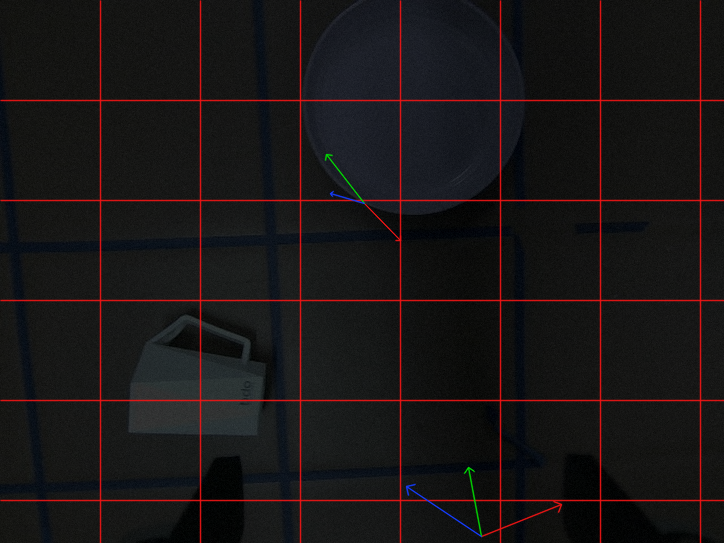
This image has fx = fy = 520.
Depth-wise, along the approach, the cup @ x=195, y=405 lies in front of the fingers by 28 centimetres.
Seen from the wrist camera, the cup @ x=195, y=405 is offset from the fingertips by 16 centimetres left.
